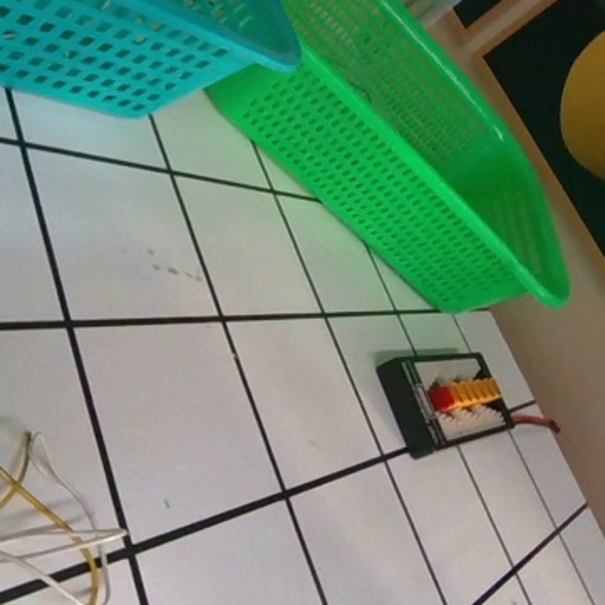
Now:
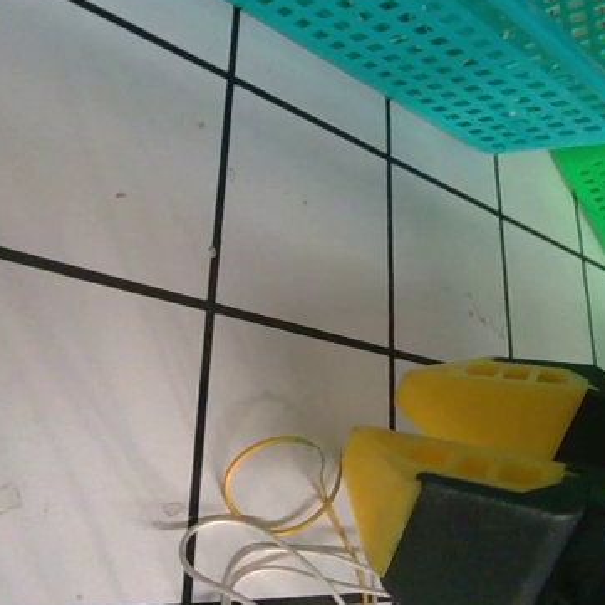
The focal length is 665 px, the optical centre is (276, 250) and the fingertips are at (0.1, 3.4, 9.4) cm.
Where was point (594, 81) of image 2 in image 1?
[177, 22]
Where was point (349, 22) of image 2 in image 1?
out of view
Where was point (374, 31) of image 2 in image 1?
out of view
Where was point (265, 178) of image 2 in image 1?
out of view
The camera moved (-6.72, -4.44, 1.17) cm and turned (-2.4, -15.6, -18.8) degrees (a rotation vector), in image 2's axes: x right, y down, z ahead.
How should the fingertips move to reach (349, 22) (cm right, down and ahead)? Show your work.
In image 1: out of view, so can't triangulate
Estimated depth ≈ 28.0 cm
Right of the camera = (x - centre x) * depth / focal length = (349 - 276) * 28.0 / 665 = 3.1 cm
Down from the camera = (y - centre y) * depth / focal length = (22 - 250) * 28.0 / 665 = -9.6 cm
From the fingertips = (right, down, depth) - fingertips = (3.1, -9.6, 28.0) - (0.1, 3.4, 9.4) = (3.0, -13.0, 18.6) cm
Would the fingertips close on that exact spot? no
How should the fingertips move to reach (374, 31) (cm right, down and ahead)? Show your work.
In image 1: out of view, so can't triangulate
Estimated depth ≈ 28.3 cm
Right of the camera = (x - centre x) * depth / focal length = (374 - 276) * 28.3 / 665 = 4.2 cm
Down from the camera = (y - centre y) * depth / focal length = (31 - 250) * 28.3 / 665 = -9.3 cm
From the fingertips = (right, down, depth) - fingertips = (4.2, -9.3, 28.3) - (0.1, 3.4, 9.4) = (4.1, -12.7, 18.9) cm
Would the fingertips close on that exact spot? no
